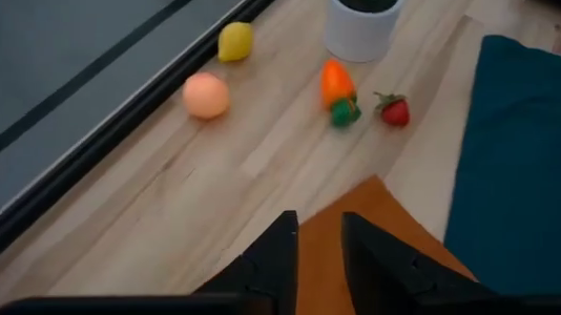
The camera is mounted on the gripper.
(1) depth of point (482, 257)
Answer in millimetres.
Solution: ~331 mm
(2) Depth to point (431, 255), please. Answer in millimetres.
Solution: ~329 mm
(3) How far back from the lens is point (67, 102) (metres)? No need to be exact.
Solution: ~1.49 m
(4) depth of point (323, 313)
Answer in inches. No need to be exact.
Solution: ~12 in
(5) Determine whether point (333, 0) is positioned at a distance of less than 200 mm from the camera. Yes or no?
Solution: no
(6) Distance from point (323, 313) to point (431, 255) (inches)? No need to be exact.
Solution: ~5 in
